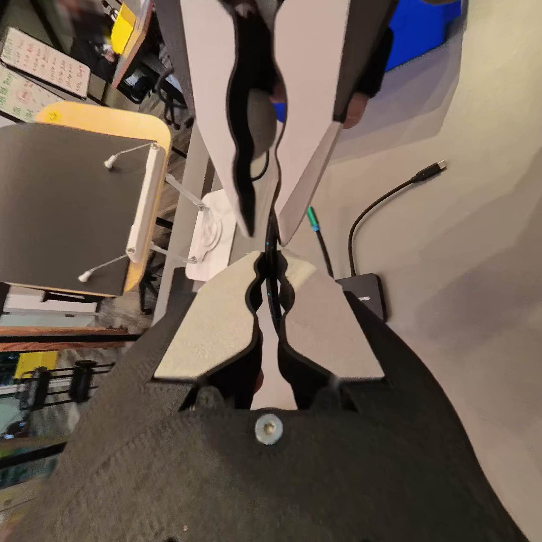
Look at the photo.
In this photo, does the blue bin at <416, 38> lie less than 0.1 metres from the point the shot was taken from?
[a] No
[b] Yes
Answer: a
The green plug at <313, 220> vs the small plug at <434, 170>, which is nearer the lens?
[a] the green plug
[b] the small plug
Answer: b
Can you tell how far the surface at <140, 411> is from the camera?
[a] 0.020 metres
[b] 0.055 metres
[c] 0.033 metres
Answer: b
